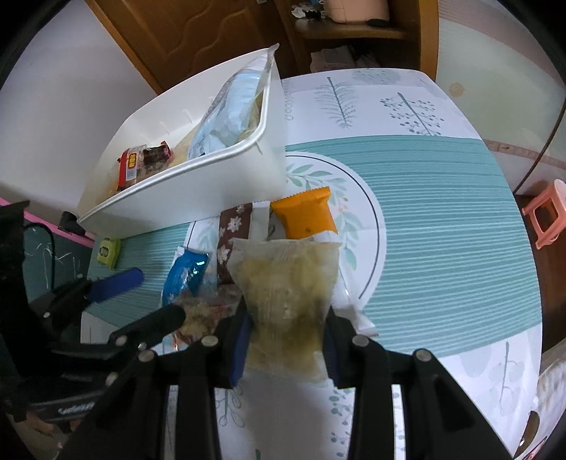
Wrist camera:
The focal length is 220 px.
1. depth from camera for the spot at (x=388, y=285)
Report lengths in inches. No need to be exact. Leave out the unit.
6
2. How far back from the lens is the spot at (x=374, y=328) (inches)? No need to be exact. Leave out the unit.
5
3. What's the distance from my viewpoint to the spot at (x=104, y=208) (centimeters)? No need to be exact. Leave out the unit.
18
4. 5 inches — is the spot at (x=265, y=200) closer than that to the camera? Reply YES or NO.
NO
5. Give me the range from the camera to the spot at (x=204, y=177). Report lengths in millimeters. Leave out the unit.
153
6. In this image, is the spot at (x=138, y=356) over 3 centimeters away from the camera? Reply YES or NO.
YES
